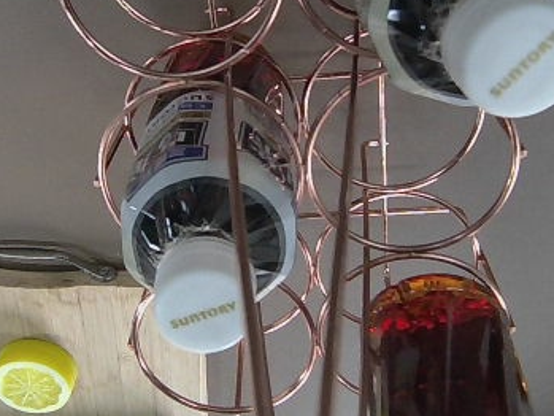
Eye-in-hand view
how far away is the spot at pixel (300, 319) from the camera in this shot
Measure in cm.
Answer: approximately 55.2 centimetres
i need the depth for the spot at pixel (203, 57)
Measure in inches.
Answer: approximately 14.7 inches
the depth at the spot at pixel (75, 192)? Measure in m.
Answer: approximately 0.485 metres
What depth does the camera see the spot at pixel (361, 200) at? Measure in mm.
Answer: approximately 477 millimetres
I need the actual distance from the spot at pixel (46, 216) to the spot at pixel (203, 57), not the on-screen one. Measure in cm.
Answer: approximately 19.2 centimetres
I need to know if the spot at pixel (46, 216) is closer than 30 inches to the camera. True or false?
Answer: true
